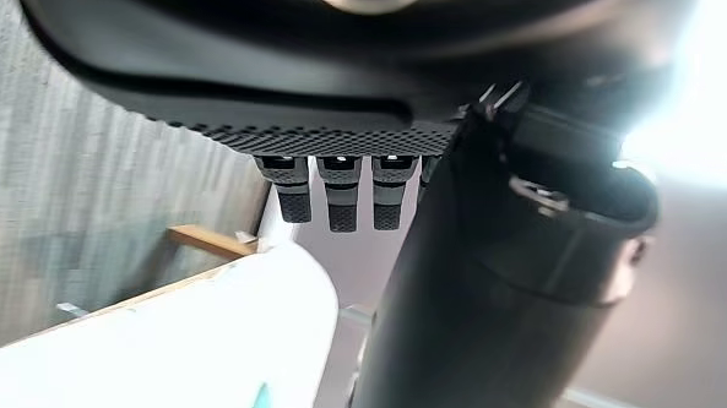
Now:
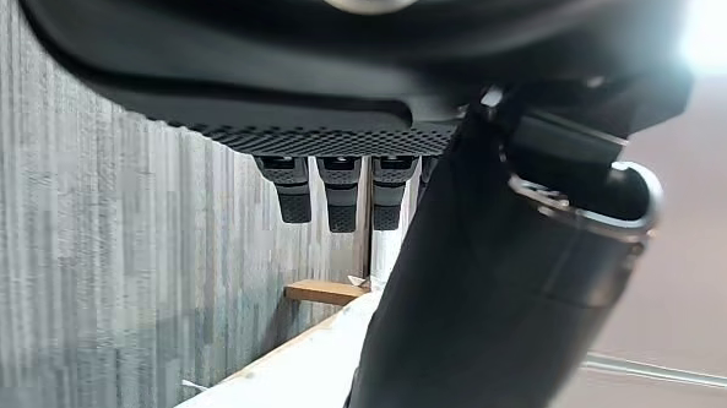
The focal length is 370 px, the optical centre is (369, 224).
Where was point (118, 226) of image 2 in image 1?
[3, 133]
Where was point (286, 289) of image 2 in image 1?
[169, 231]
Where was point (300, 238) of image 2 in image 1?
[195, 183]
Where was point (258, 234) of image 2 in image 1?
[151, 171]
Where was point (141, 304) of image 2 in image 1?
[11, 217]
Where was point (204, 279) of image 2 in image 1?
[83, 205]
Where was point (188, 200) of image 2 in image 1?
[83, 121]
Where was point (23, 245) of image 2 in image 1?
out of view
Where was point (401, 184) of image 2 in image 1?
on the gripper
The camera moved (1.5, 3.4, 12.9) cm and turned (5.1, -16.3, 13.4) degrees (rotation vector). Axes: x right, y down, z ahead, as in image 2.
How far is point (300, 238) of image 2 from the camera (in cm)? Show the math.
Same point in image 1: (195, 183)
Lens distortion: small
With the camera's turn undone = (195, 183) rotated by (-5.1, 16.3, -13.4) degrees = (310, 244)
Disparity in x = 310 - 300 = 10 px
Pixels from centre = 310 - 369 = -59 px
Depth = (focal length * move right - pixels from centre * move ahead) / disparity = (370 * 1.5 - (-59) * 12.9) / 10 = (555 - (-761.1)) / 10 = 1316.1 / 10 = 131.6 cm
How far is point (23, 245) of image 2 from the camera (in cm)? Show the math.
Same point in image 1: out of view, so can't triangulate
Depth by eye: about 58.1 cm
